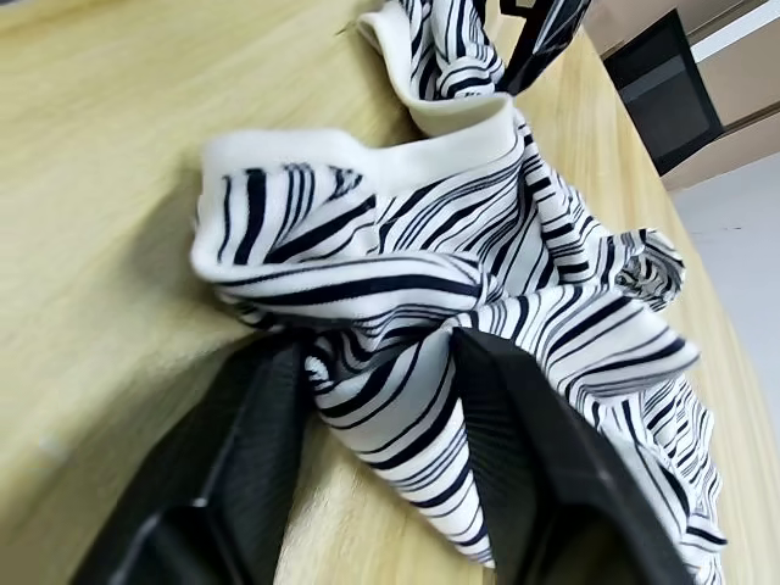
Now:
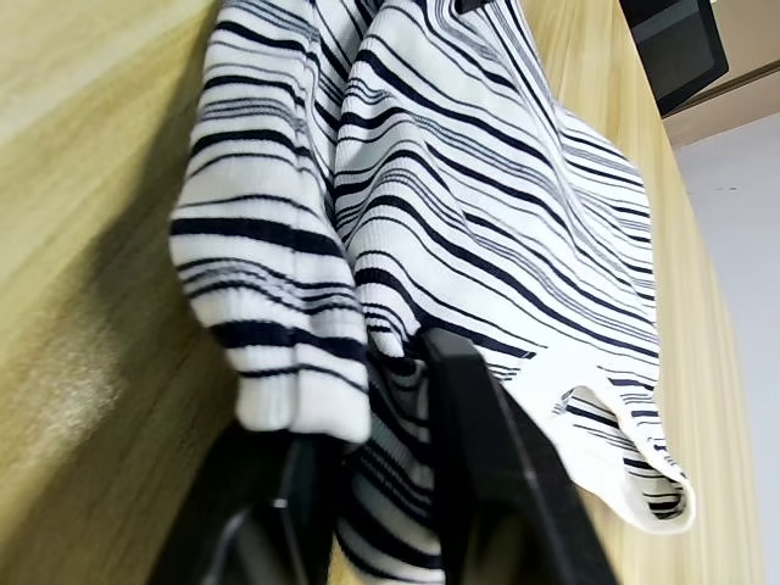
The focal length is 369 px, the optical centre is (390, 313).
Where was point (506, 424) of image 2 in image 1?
on the gripper
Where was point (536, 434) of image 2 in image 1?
on the gripper
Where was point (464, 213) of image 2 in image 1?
hidden
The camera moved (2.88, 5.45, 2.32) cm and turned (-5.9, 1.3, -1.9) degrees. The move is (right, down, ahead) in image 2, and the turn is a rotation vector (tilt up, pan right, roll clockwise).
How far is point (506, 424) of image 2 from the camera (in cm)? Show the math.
Same point in image 1: it moves with the camera, so can't triangulate
Depth by eye ≈ 6.1 cm
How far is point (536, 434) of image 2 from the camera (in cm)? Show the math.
Same point in image 1: it moves with the camera, so can't triangulate
Depth by eye ≈ 6.1 cm
